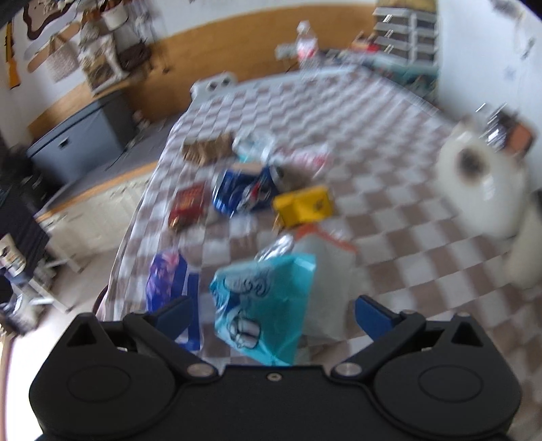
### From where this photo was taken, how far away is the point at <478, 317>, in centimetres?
About 18.9 cm from the camera.

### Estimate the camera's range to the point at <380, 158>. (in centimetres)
38.7 cm from the camera.

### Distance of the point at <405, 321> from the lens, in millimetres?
The point at <405, 321> sits about 79 mm away.

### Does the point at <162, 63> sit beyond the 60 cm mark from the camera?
Yes

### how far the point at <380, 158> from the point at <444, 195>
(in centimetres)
Approximately 12.9 cm.

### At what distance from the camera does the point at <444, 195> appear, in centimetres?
About 30.3 cm.

